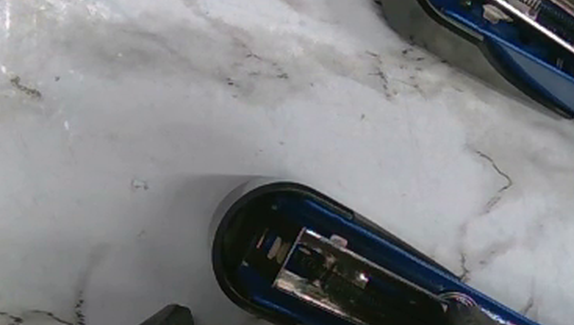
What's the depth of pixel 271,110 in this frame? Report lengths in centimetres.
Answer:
The camera is 15.5 cm from pixel 271,110.
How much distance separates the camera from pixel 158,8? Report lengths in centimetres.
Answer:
About 14.7 cm.
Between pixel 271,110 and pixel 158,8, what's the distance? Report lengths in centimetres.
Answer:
Roughly 3.1 cm in a straight line.
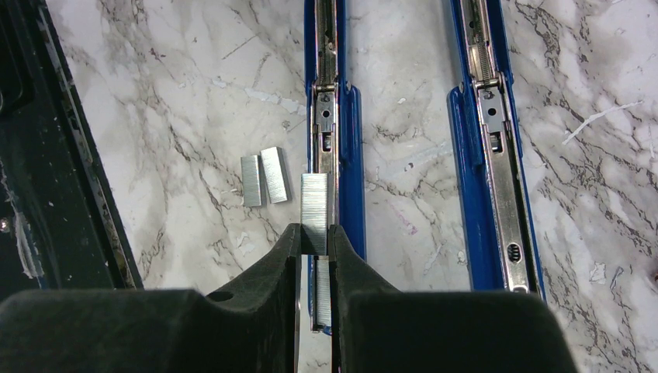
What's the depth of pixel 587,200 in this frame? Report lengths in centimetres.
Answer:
The camera is 18.1 cm from pixel 587,200.
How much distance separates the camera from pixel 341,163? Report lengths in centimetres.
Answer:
About 18.9 cm.
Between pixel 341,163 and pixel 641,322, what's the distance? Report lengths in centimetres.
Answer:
Roughly 17.8 cm in a straight line.
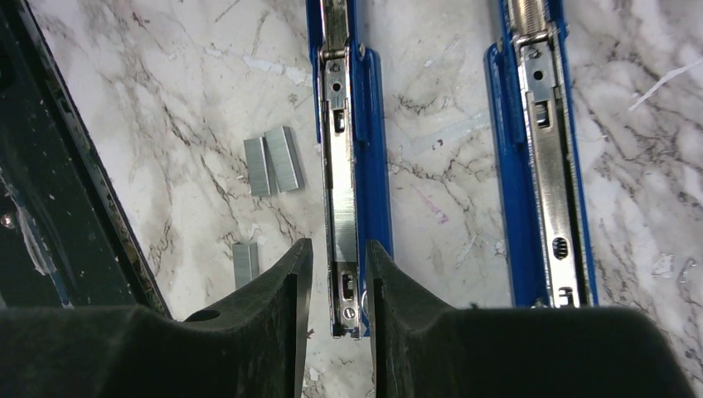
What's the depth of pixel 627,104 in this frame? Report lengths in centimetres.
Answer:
The camera is 15.7 cm from pixel 627,104.
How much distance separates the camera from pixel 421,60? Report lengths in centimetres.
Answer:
About 17.9 cm.
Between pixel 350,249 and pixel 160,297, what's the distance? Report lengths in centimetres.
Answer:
Roughly 15.7 cm in a straight line.
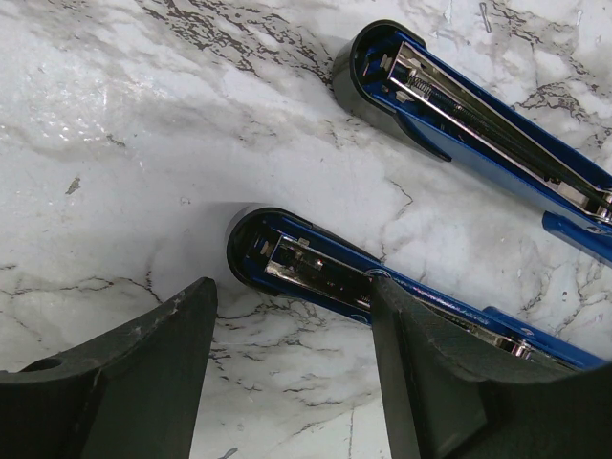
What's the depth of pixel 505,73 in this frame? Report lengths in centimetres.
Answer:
The camera is 18.2 cm from pixel 505,73.
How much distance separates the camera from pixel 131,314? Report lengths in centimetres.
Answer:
About 14.7 cm.
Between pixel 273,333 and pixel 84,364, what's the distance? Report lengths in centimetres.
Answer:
Roughly 10.0 cm in a straight line.
